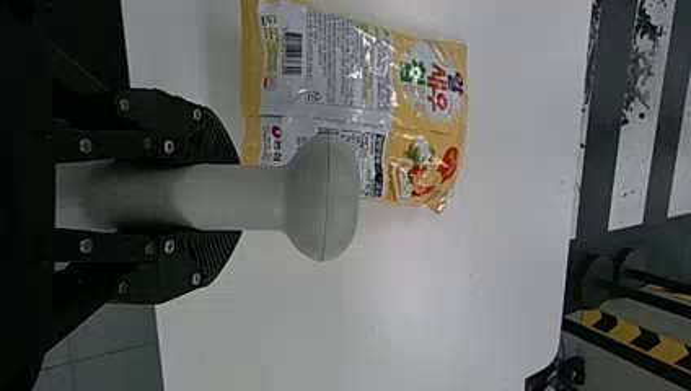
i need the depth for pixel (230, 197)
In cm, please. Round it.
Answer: 15 cm
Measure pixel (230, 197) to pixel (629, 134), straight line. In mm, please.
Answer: 2543 mm
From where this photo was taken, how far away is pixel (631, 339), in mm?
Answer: 1862 mm
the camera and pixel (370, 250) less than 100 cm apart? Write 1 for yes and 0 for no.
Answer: 1
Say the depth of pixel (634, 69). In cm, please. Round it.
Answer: 196 cm
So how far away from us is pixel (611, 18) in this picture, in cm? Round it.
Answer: 179 cm
